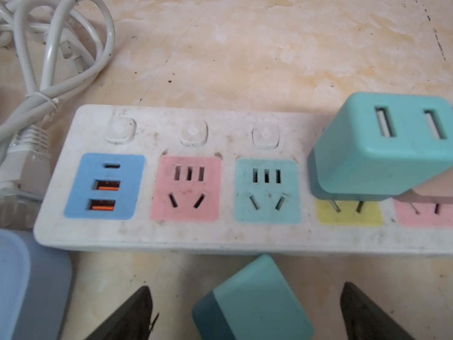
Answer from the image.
[request] What's the grasp width for the blue square socket at pixel <106, 186> in centimetres? Round it. Don't use digits.
[reply] three centimetres
[request] How much jaw opening does the free pink socket at pixel <186, 199> require in centimetres? Round it. Don't use digits.
[reply] three centimetres
